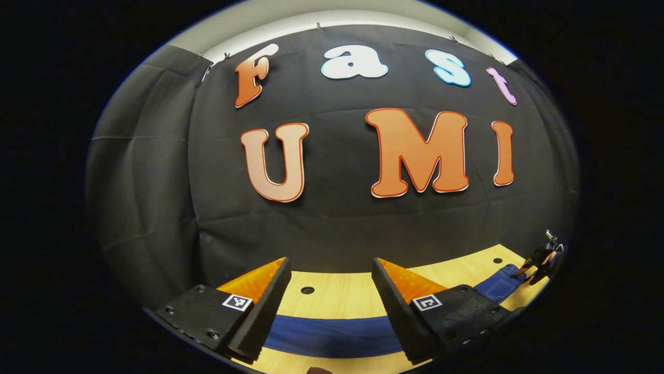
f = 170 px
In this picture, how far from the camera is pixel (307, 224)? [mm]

approx. 590 mm

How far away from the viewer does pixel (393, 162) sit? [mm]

approx. 480 mm

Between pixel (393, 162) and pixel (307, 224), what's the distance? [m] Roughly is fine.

approx. 0.38 m

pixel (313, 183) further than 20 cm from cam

yep

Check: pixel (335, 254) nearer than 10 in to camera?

nope

